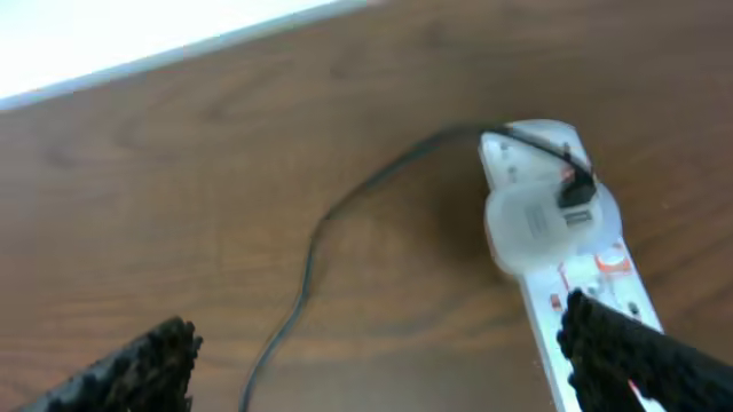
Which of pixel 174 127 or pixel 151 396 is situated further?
pixel 174 127

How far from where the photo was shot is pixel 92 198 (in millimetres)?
369

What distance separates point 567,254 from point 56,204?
0.460 metres

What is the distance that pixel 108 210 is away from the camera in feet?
1.175

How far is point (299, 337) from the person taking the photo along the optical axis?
271 millimetres

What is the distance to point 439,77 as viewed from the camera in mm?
332

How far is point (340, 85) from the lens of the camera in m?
0.354

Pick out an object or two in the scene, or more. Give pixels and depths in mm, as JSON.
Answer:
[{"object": "socket", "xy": [597, 266], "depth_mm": 222}, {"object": "rounded white adapter", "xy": [531, 222], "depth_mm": 208}]

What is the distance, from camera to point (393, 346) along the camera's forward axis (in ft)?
0.837

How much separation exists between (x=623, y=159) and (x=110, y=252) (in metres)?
0.435

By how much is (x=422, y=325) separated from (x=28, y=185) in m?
0.437

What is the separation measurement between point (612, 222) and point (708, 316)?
0.095m

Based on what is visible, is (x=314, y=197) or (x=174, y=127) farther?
(x=174, y=127)

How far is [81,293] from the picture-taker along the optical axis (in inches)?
12.92

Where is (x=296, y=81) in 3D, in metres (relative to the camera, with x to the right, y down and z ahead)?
(-0.066, -0.122, 0.368)

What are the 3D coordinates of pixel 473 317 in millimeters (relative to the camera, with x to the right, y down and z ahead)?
(75, 77, 251)

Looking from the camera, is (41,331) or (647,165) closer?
(647,165)

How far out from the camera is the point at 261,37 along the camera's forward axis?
404 mm
